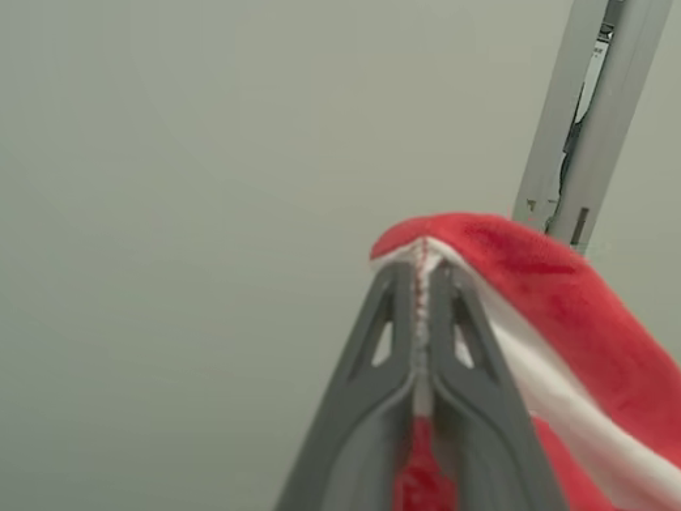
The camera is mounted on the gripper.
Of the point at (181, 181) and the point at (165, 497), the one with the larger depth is the point at (165, 497).
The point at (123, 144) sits 520 millimetres from the camera.
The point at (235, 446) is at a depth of 640 millimetres.
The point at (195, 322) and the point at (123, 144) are 166 millimetres apart.
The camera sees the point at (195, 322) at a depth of 585 millimetres.
